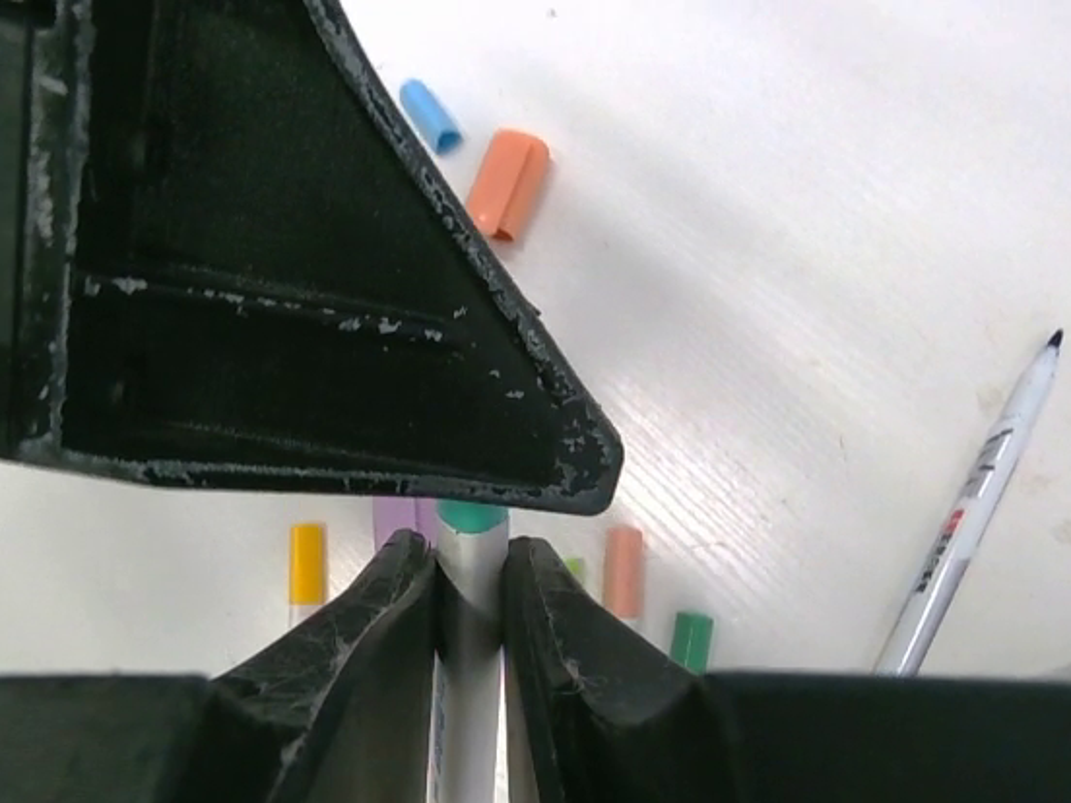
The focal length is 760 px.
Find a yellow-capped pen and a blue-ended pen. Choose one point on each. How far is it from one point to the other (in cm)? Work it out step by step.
Yellow-capped pen: at (305, 534), depth ≈ 29.1 cm
Blue-ended pen: at (425, 111), depth ≈ 30.1 cm
Offset in the image plane ≈ 17.3 cm
Depth offset = 30.1 − 29.1 = 1.0 cm
Straight-line distance = √(offset in the image plane² + depth offset²) = √(17.3² + 1.0²) = 17.3 cm
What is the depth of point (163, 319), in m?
0.094
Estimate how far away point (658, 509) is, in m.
0.268
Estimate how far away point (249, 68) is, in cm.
9.1
